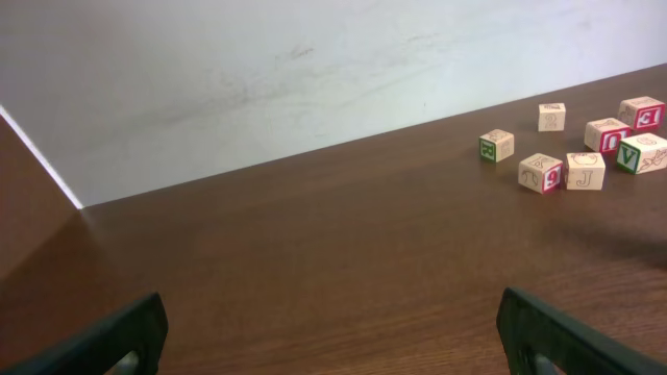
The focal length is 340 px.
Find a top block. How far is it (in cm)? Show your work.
Location: (552, 110)
Edges: (551, 103), (551, 130)
Span in pixels = 130 − 103 = 27 px
Actual span ≈ 3.8 cm
Distance = focal length × actual span ÷ span in pixels = 340 × 3.8 ÷ 27 = 47.9 cm
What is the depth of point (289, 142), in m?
0.63
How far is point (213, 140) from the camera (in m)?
0.62
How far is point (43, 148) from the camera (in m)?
0.62
